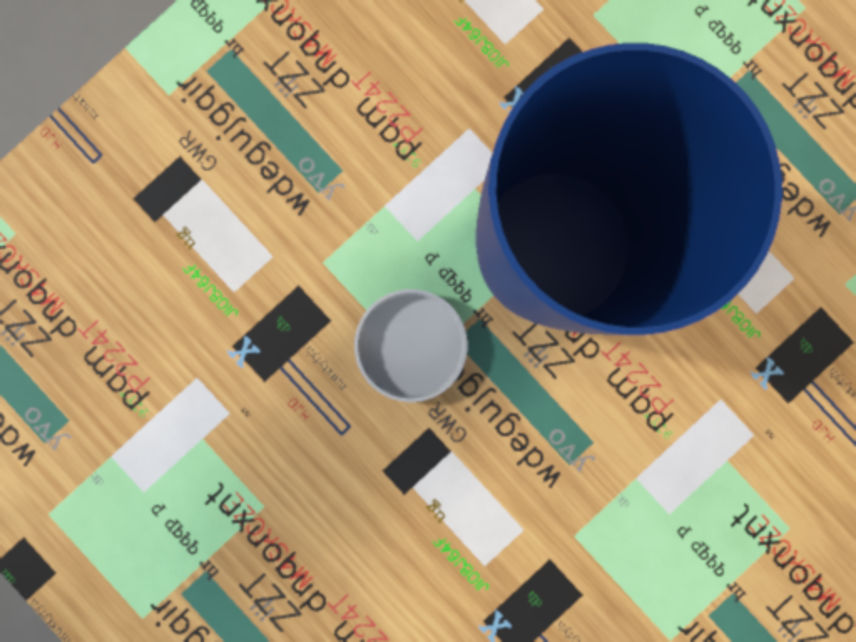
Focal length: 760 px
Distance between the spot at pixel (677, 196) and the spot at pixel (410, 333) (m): 0.149
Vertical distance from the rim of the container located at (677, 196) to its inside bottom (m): 0.156
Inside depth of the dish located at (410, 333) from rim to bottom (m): 0.012
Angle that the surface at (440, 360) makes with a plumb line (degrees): 90
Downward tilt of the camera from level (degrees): 89
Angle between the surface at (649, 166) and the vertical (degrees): 3
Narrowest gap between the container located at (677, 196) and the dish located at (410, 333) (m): 0.021
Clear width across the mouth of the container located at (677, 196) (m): 0.089
